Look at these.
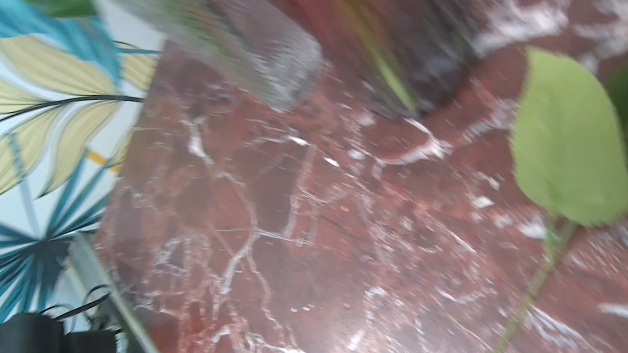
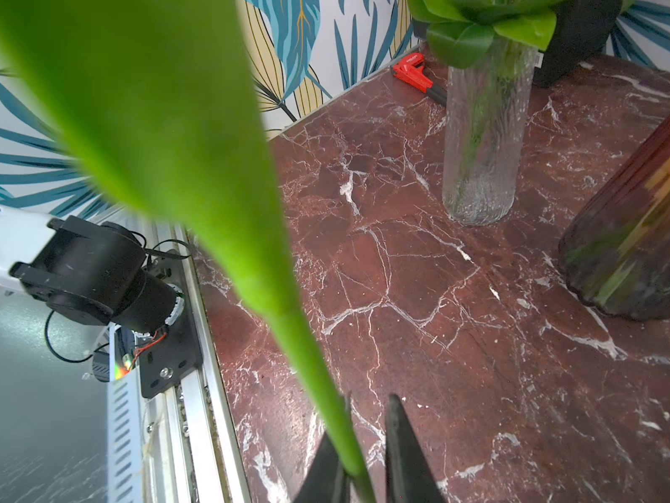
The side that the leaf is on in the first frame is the right.
